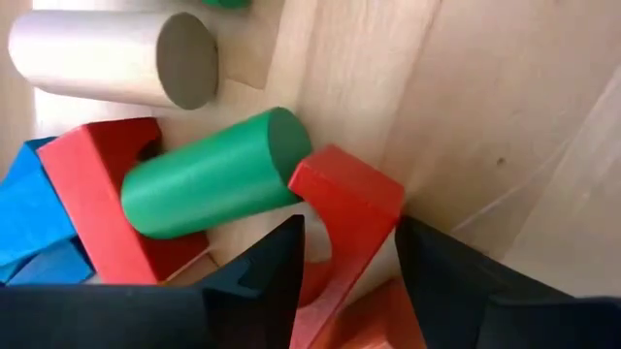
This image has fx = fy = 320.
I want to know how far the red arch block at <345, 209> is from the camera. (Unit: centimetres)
Close to 8.3cm.

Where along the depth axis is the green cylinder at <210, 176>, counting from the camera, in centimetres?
Maybe 9.3cm.

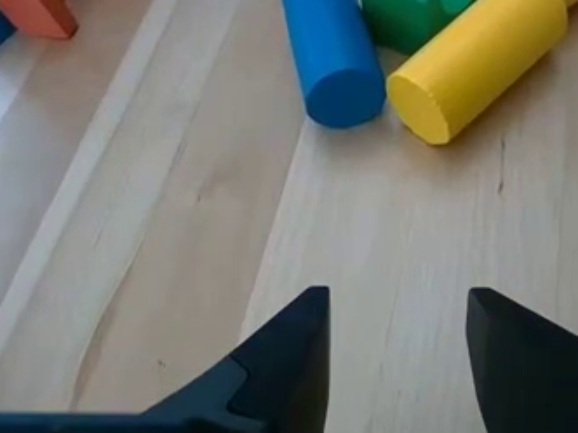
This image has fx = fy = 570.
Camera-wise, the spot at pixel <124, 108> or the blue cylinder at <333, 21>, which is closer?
the blue cylinder at <333, 21>

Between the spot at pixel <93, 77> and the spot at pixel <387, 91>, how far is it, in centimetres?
About 13.8cm, straight-line.

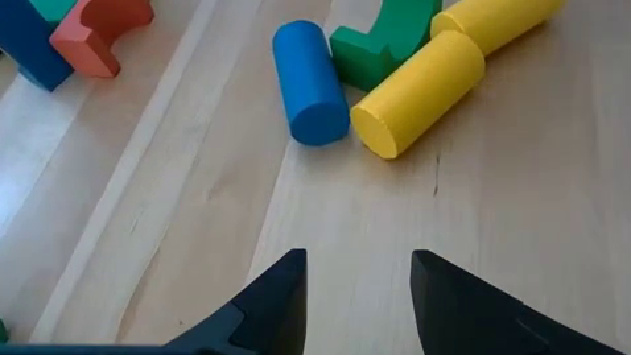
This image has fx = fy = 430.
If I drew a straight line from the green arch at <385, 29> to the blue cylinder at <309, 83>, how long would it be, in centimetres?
Straight line: 5.5cm.

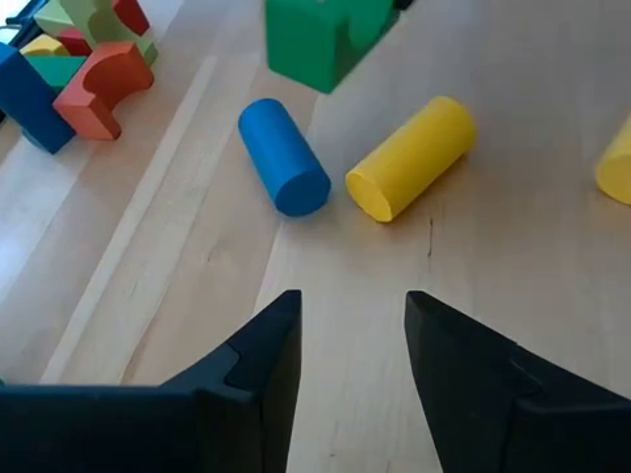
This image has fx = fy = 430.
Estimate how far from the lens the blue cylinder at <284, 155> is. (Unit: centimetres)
It's 20.2cm away.

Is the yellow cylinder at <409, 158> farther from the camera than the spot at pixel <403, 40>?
No

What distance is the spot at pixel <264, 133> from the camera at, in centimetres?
It's roughly 21.4cm from the lens.

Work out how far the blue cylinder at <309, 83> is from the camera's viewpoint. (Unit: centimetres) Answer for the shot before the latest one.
Maybe 19.8cm.

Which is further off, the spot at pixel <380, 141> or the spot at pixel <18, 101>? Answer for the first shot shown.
The spot at pixel <18, 101> is farther.

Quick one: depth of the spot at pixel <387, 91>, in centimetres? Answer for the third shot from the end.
That's 19.1cm.

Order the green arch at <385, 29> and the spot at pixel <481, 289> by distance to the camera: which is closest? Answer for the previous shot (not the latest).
The nearer one is the spot at pixel <481, 289>.

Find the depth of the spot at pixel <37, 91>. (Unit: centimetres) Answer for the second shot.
The depth is 26.2cm.

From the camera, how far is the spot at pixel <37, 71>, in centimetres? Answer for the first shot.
Approximately 10.1cm.

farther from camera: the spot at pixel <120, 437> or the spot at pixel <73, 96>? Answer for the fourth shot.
Farther: the spot at pixel <73, 96>

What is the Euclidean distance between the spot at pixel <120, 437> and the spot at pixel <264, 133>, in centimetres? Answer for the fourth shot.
Just about 19.2cm.

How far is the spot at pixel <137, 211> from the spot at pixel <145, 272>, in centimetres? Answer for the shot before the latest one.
About 3.5cm apart.

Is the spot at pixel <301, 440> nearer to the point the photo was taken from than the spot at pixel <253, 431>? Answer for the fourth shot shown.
No

